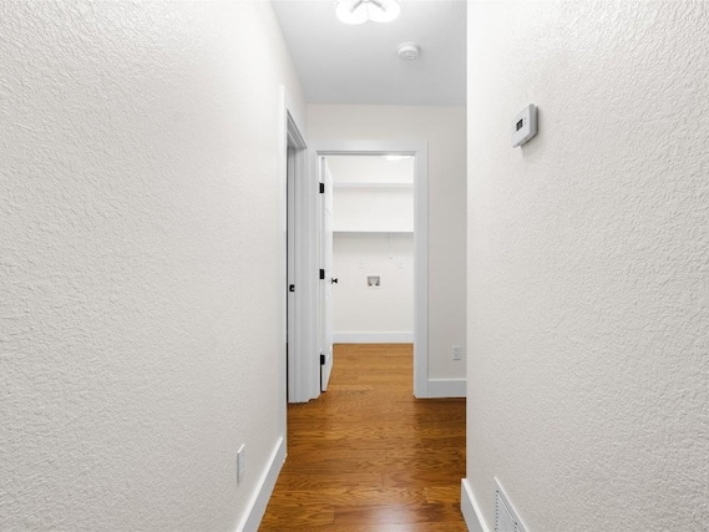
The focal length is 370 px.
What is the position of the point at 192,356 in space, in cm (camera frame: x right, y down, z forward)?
(-42, 24, 98)

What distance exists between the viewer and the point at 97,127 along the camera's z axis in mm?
628

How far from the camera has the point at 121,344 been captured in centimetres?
69

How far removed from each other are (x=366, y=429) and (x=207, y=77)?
6.69 ft

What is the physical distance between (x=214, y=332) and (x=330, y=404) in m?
1.80

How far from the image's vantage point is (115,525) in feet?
2.20

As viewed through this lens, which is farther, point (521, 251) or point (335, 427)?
point (335, 427)

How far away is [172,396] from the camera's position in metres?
0.87

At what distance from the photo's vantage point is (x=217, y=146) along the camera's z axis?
45.1 inches

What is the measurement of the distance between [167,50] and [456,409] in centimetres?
258

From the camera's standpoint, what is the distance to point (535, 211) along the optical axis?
89 centimetres

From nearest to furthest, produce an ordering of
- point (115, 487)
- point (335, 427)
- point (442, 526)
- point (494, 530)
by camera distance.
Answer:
point (115, 487)
point (494, 530)
point (442, 526)
point (335, 427)

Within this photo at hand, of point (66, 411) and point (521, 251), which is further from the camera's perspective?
point (521, 251)

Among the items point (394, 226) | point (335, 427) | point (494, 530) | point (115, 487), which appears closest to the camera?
point (115, 487)

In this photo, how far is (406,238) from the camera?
498 centimetres

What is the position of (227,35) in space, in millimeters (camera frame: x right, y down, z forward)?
(-411, -751, 1223)

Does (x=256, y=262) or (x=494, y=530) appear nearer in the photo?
(x=494, y=530)

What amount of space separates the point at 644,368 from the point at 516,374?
51 centimetres

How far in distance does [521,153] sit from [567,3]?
34 cm

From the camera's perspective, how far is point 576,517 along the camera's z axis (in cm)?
72

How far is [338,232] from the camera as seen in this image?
15.9ft

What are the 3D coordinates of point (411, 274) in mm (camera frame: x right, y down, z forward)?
(778, 118, 4922)

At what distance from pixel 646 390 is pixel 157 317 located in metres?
0.90
